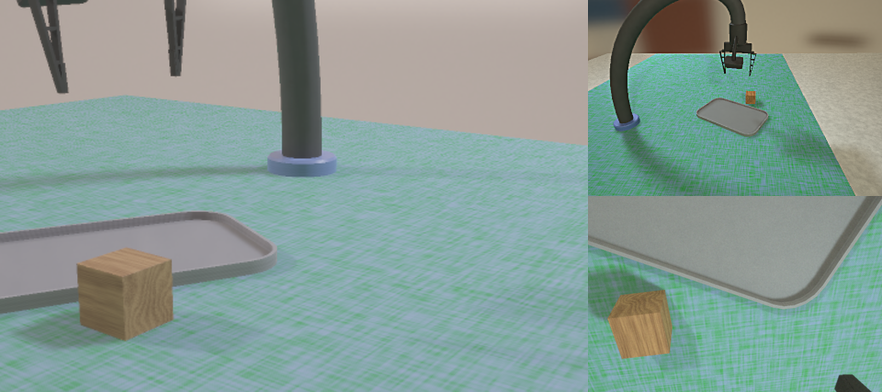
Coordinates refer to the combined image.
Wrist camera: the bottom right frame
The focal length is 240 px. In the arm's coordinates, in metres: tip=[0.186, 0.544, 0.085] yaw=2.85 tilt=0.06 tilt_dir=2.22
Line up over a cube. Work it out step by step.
Cube: pixel (641, 324)
Going straight down, the gripper lands at: (693, 254)
Gap right in the image: about -0.045 m
Gap up in the image: about -0.047 m
Image right, in the arm's axes = (cos(yaw), sin(yaw)) = (cos(2.85), sin(2.85)) = (-0.958, 0.287)
Image up, in the arm's axes = (-sin(yaw), cos(yaw)) = (-0.287, -0.958)
Move = gap right * image right + gap up * image up = -0.045 * (-0.958, 0.287) + (-0.047) * (-0.287, -0.958) = (0.057, 0.032) m
Goal = tip + move = (0.186, 0.544) + (0.057, 0.032) = (0.243, 0.576) m
Distance to move = sqrt(0.057^2 + 0.032^2) = 0.065 m
Already lined up (within 0.02 m)? 0.065 >= 0.02, so no
